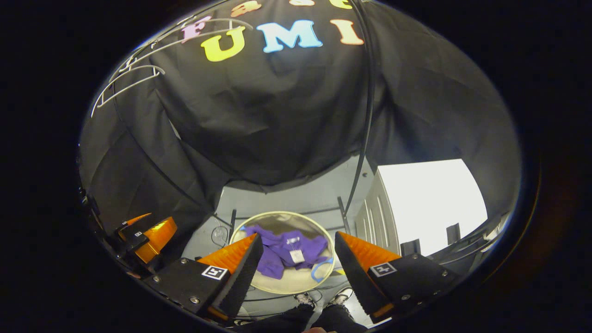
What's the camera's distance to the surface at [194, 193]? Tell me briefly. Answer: Measured from the camera, the surface at [194, 193] is 89.3 cm away.
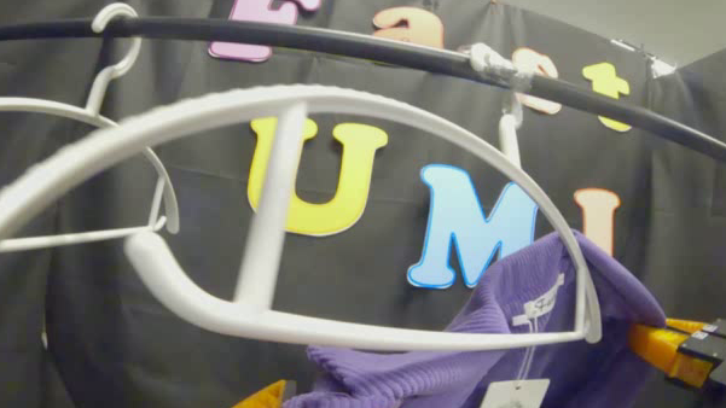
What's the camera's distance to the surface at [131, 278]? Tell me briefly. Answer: Measured from the camera, the surface at [131, 278] is 72.5 cm away.
